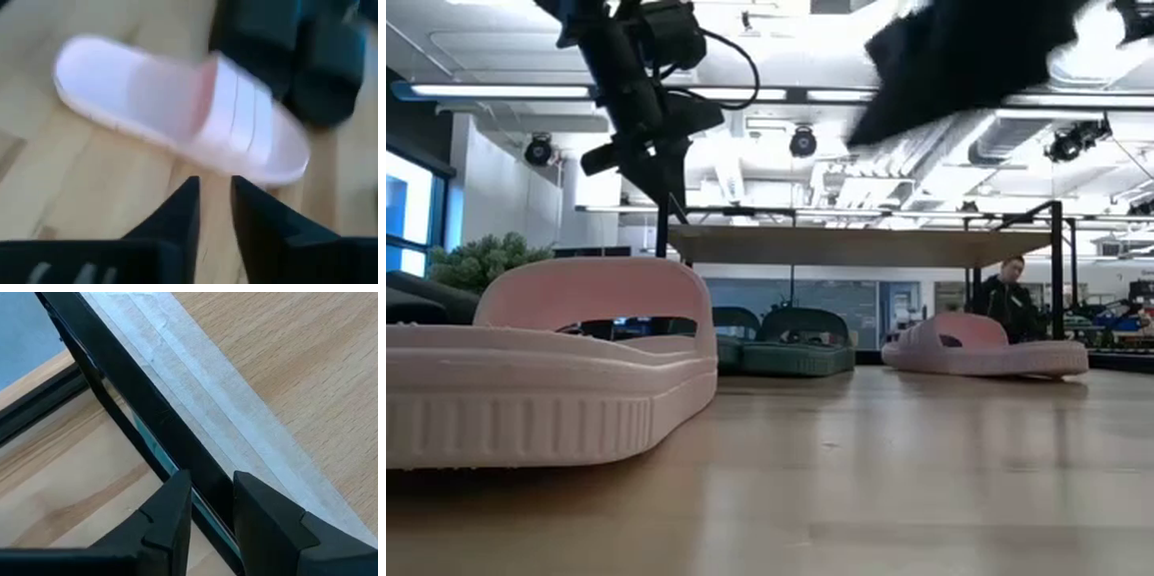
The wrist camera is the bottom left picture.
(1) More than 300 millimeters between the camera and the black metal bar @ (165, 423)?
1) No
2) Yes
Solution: 1)
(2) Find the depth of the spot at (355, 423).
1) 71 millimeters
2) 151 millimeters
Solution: 2)
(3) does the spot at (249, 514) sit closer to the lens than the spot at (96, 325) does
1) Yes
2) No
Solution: 1)
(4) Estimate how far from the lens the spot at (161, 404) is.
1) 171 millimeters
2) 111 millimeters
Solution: 2)
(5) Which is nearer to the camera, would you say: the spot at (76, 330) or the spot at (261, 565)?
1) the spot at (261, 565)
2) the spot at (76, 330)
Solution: 1)
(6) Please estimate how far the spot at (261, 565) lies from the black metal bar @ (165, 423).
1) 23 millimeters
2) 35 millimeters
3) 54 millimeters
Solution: 3)
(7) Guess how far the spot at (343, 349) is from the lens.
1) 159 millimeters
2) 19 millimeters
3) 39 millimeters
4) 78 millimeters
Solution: 1)
